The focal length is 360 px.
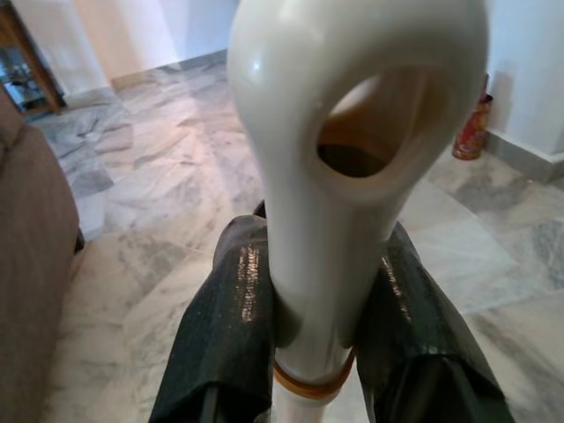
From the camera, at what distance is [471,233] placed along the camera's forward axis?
3.477 feet

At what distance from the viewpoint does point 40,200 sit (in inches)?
38.02

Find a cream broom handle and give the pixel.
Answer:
(352, 175)

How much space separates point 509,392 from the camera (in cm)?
75.9

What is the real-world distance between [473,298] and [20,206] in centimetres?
115.0

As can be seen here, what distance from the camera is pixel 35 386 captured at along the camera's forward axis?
78.1cm

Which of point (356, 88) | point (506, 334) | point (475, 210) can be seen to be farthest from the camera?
point (475, 210)

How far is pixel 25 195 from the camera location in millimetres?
911

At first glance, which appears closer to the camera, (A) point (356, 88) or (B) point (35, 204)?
(A) point (356, 88)

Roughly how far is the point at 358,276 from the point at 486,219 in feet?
3.916

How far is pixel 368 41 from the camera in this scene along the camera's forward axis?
53 millimetres

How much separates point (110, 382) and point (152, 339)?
0.132 m

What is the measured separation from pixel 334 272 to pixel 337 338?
21 mm

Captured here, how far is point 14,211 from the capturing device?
33.82 inches

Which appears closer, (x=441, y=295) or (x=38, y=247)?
(x=441, y=295)

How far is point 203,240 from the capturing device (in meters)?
1.223

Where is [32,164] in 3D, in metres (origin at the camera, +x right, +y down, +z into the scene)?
(-0.692, -0.125, 0.982)

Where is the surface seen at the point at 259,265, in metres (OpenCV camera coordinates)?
(-0.005, 0.011, 0.068)
